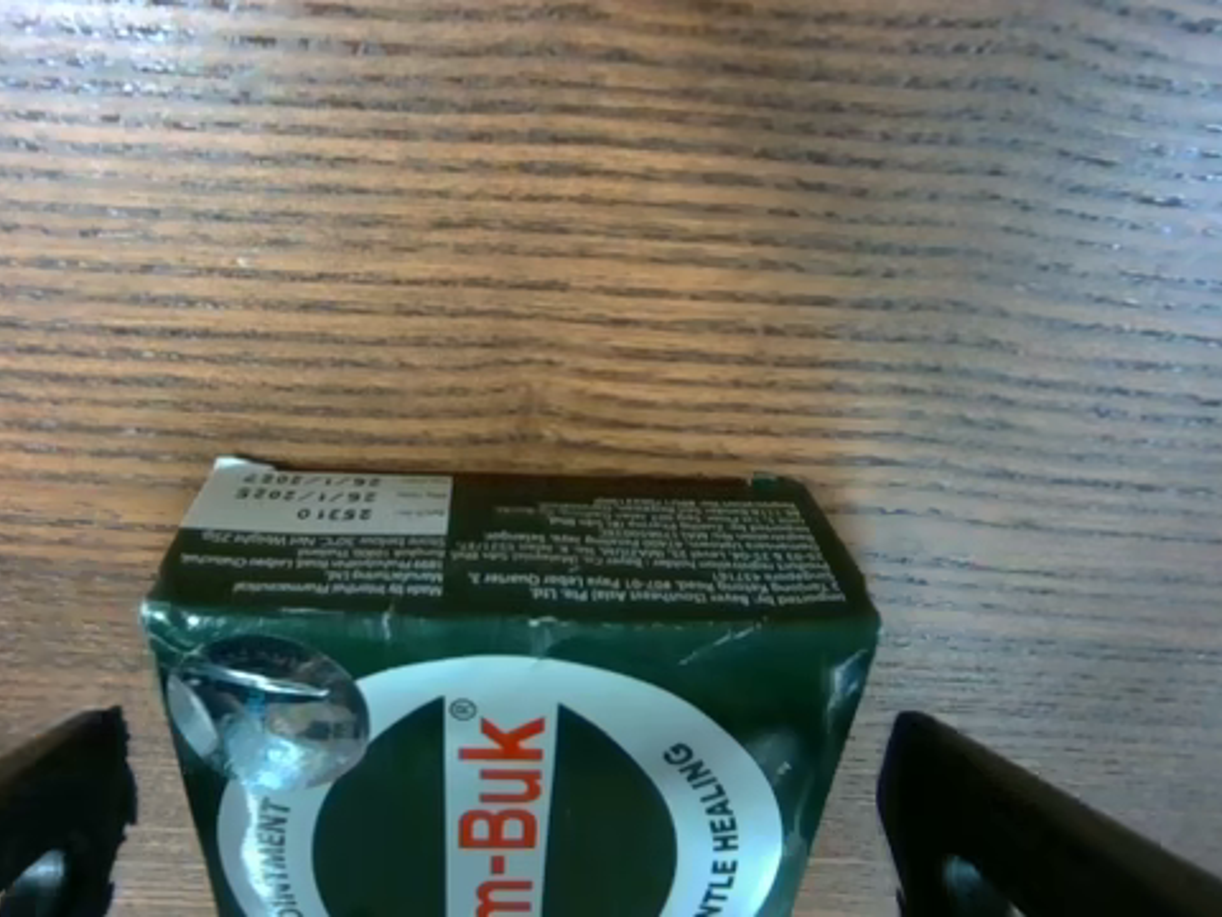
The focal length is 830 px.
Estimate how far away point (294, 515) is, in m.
0.080
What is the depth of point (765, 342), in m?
0.082
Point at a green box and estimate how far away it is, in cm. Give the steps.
Location: (510, 635)
Edge pixels: (161, 687), (861, 687)
Span in the image = 861 − 161 = 700 px
Real span ≈ 6.2 cm
Depth = focal length × real span / span in the image = 830 × 6.2 / 700 = 7.4 cm
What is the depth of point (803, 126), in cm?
7.2
